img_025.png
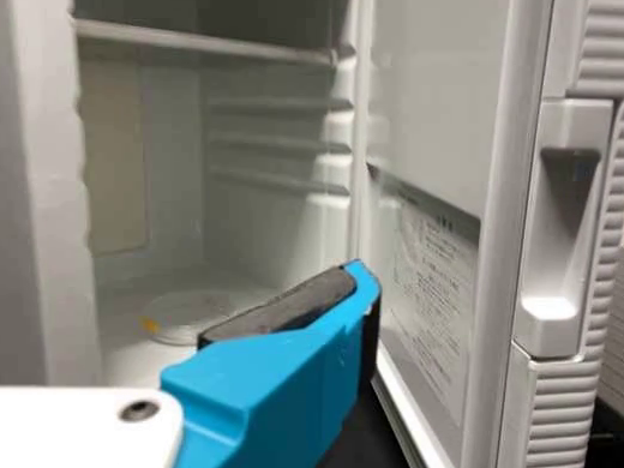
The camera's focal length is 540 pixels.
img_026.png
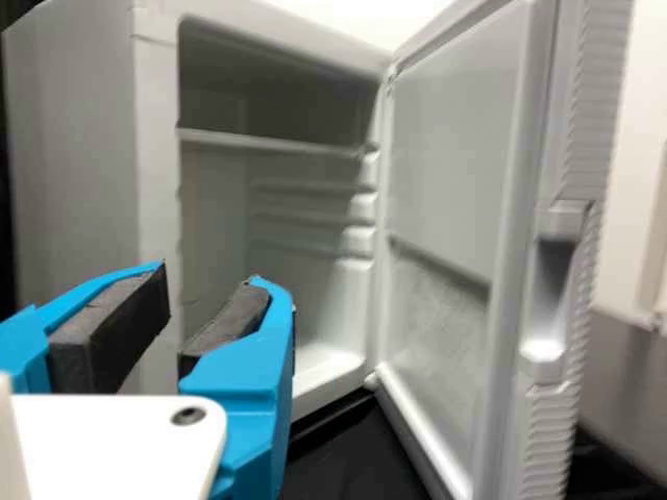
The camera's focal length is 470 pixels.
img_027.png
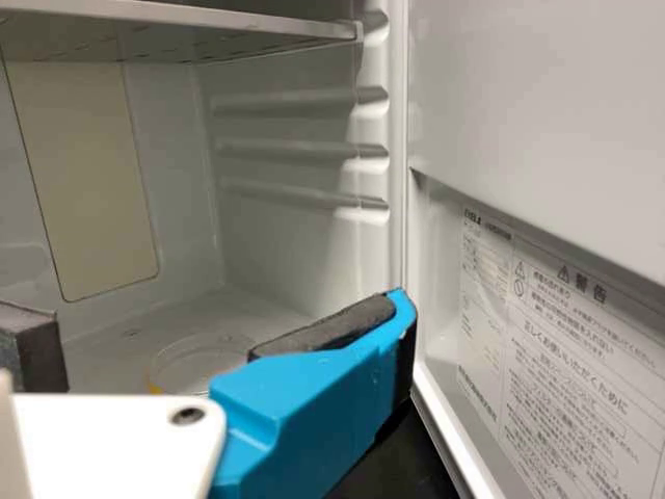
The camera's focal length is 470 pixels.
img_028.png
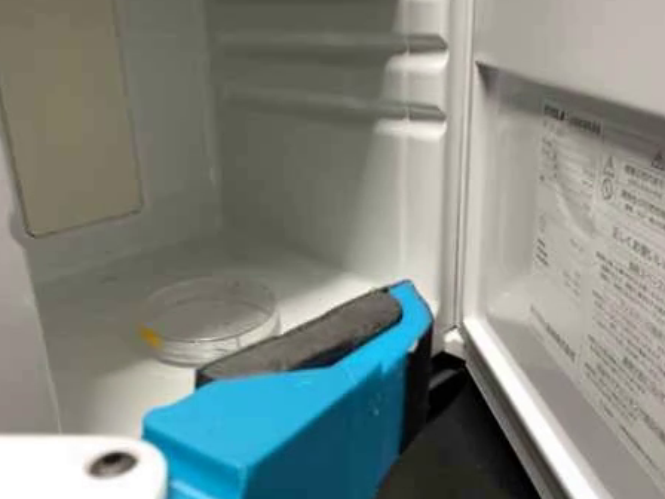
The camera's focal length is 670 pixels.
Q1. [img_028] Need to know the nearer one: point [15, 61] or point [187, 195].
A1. Point [15, 61] sits closer.

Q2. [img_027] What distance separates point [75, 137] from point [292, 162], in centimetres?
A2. ~21.6cm

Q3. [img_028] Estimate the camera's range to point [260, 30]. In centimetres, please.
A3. Maybe 53.0cm.

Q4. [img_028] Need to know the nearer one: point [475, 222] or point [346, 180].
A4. Point [475, 222], it seems.

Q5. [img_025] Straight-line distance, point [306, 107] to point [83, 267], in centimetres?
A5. 32.3cm or so.

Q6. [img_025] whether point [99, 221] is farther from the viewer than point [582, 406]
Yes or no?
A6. Yes.

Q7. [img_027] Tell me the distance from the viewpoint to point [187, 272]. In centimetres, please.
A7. Depth: 56.2cm.

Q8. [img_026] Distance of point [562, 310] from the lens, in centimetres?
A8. Looks like 25.9cm.

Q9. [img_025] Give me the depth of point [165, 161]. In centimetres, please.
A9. Depth: 68.8cm.

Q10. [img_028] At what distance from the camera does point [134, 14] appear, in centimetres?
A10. About 54.2cm.

